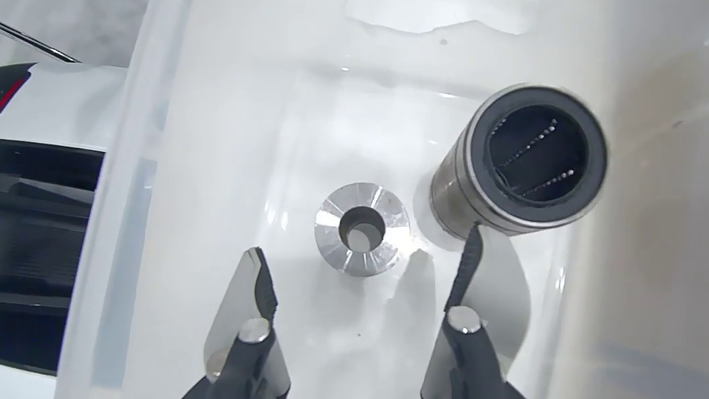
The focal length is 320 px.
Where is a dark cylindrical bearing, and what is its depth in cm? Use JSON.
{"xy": [529, 163], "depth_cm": 13.0}
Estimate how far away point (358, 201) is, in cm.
12.8
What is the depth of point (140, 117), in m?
0.09
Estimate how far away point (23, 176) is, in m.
0.50
